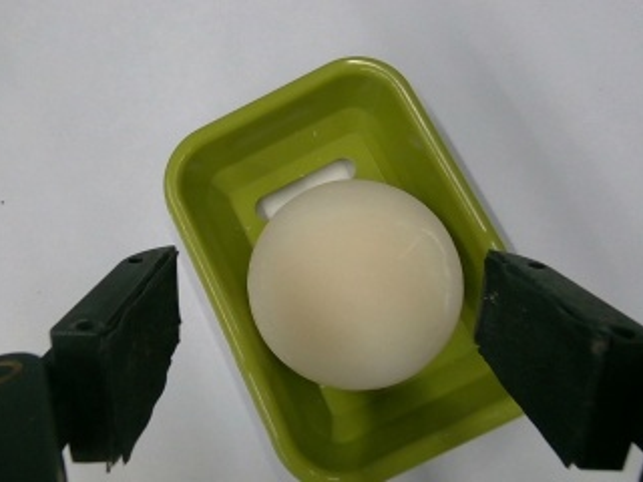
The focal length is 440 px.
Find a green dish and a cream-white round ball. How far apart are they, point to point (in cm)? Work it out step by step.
Green dish: pixel (346, 115), depth ≈ 16.9 cm
Cream-white round ball: pixel (354, 276), depth ≈ 13.0 cm
Difference in the image plane ≈ 5.9 cm
Depth difference = 16.9 - 13.0 = 3.9 cm
Straight-line distance = sqrt(difference in the image plane^2 + depth difference^2) = sqrt(5.9^2 + 3.9^2) = 7.1 cm
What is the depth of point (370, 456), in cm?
13.4
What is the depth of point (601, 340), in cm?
6.3
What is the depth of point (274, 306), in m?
0.134
